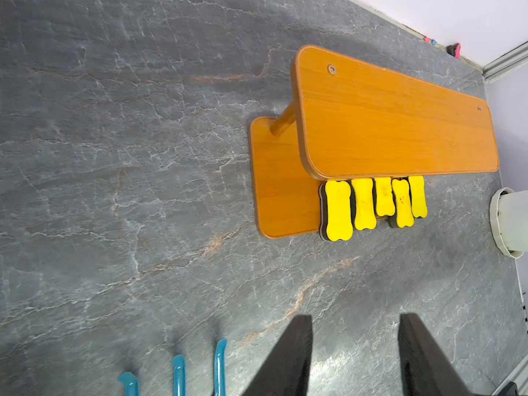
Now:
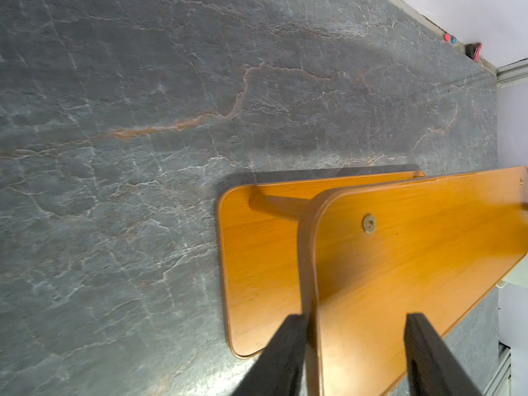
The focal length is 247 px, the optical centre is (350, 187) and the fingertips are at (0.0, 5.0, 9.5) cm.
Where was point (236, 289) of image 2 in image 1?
[262, 185]
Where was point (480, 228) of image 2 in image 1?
[434, 121]
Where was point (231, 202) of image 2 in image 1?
[258, 125]
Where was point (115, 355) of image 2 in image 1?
[191, 211]
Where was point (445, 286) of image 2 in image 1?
[401, 140]
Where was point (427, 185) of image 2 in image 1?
[376, 69]
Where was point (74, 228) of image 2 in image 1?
[172, 127]
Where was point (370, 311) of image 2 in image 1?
[335, 119]
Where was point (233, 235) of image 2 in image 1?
[260, 148]
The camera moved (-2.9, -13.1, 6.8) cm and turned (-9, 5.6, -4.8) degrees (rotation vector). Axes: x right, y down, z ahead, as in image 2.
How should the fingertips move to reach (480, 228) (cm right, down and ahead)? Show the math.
Match in image 1: (434, 121)
Lens distortion: small
Without the rotation = (434, 121) rotated by (9, -5.6, 4.8) degrees = (418, 87)
Shift in y = 87 - 228 = -141 px
Pixels from centre = 87 - 187 = -100 px
Depth = (focal length * move down - pixels from centre * move ahead) / shift = (247 * (-13.1) - (-100) * 6.8) / (-141) = (-3235.7 - (-680)) / (-141) = -2555.7 / (-141) = 18.1 cm
Right of the camera = (x - centre x) * depth / focal length = (480 - 350) * 18.1 / 247 = 9.5 cm
Down from the camera = (y - centre y) * depth / focal length = (228 - 187) * 18.1 / 247 = 3.0 cm
From the fingertips = (right, down, depth) - fingertips = (9.5, 3.0, 18.1) - (0.0, 5.0, 9.5) = (9.5, -2.0, 8.6) cm
Would closing now pinch that exact spot? no
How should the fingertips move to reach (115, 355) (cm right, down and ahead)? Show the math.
Match in image 1: (191, 211)
Lens distortion: small
Without the rotation = (191, 211) rotated by (9, -5.6, 4.8) degrees = (154, 157)
Shift in y = 157 - 355 = -198 px
Pixels from centre = 157 - 187 = -30 px
Depth = (focal length * move down - pixels from centre * move ahead) / shift = (247 * (-13.1) - (-30) * 6.8) / (-198) = (-3235.7 - (-204)) / (-198) = -3031.7 / (-198) = 15.3 cm
Right of the camera ≈ -14.6 cm
Down from the camera ≈ 9.7 cm
From the fingertips = (right, down, depth) - fingertips = (-14.6, 9.7, 15.3) - (0.0, 5.0, 9.5) = (-14.6, 4.7, 5.8) cm
Would closing now pinch that exact spot? no
